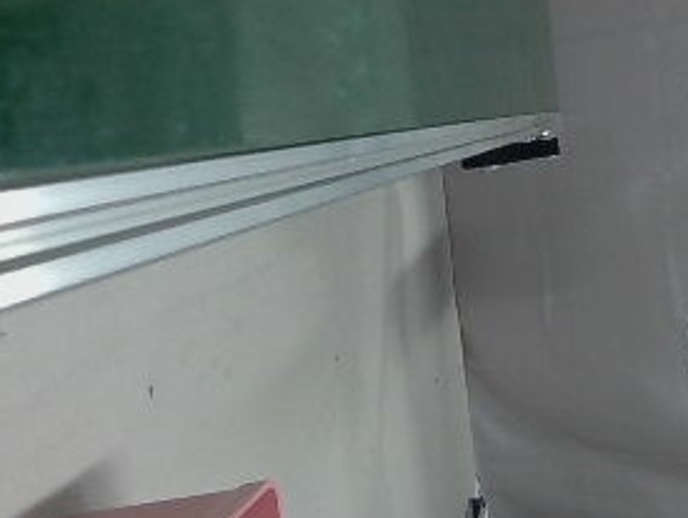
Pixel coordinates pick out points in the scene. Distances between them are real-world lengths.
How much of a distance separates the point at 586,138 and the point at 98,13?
1.393m

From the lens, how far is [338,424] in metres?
1.060

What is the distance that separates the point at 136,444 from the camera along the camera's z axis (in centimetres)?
68.0

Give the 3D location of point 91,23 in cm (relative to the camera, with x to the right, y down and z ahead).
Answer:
(-4.6, -4.4, 21.8)

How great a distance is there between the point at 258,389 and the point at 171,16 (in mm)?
636

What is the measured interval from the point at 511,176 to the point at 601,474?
435 mm

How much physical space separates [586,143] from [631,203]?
0.103 meters

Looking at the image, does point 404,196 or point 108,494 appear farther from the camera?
point 404,196

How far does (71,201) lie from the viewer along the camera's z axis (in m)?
0.208

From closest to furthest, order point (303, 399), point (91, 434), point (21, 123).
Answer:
1. point (21, 123)
2. point (91, 434)
3. point (303, 399)

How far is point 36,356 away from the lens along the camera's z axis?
0.587 metres

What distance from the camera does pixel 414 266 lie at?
1411 mm

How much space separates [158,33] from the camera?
247 millimetres

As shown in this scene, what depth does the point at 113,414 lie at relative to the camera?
65.5 centimetres

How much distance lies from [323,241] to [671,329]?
70.4 cm

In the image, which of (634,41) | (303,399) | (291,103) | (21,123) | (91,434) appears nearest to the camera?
(21,123)

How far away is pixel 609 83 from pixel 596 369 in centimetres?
39.8

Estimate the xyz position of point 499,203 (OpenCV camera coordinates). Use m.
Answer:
(0.216, -0.076, 1.607)

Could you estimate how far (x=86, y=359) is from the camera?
632mm

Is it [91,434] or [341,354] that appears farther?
[341,354]

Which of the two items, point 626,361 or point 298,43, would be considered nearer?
point 298,43

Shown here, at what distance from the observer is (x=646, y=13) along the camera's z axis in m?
1.511

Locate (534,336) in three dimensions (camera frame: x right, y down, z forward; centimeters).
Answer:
(26.7, 10.9, 162.2)
